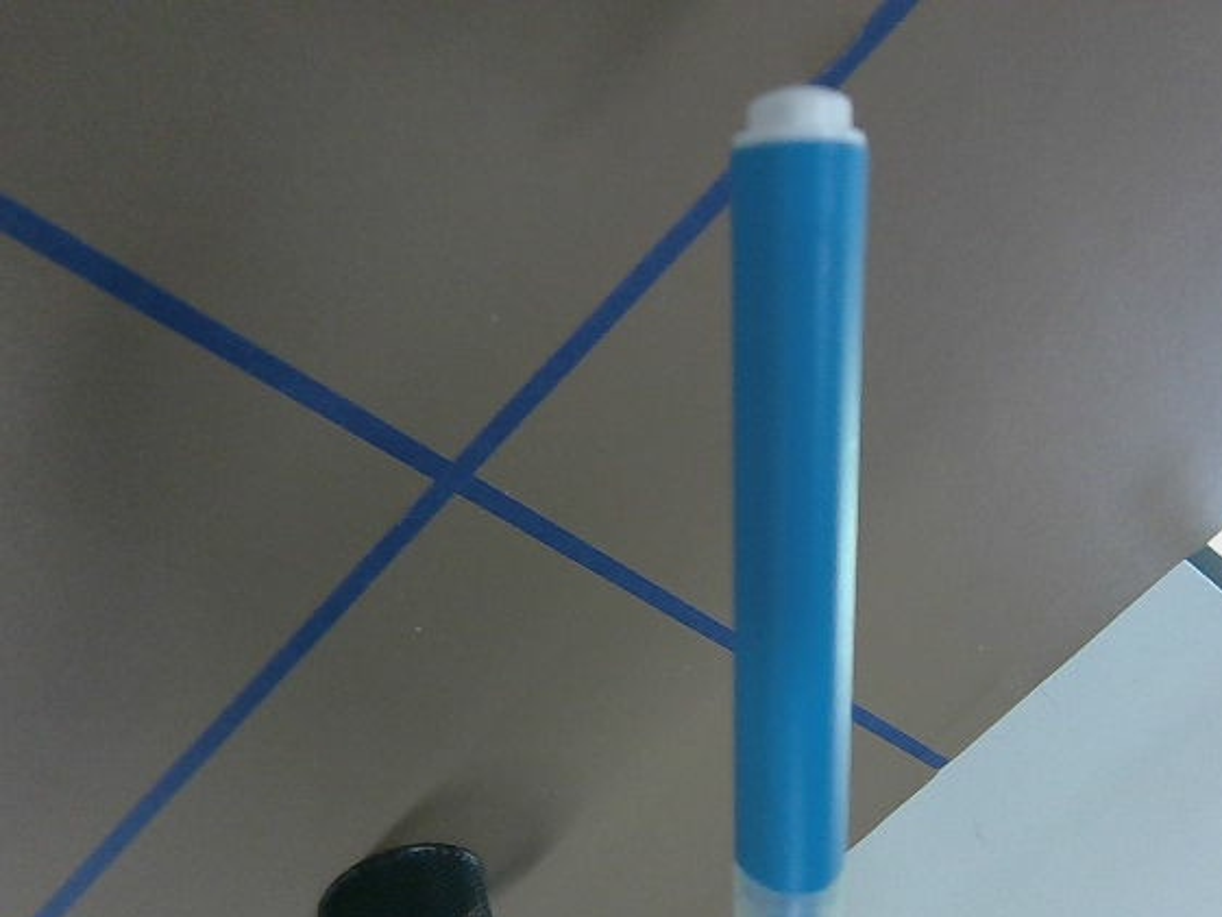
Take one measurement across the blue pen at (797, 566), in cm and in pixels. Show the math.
Actual size ~ 1.2 cm
Edges: (737, 566), (852, 566)
Apparent size = 852 - 737 = 115 px
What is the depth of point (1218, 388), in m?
0.530
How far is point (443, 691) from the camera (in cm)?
44.9
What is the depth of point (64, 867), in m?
0.425
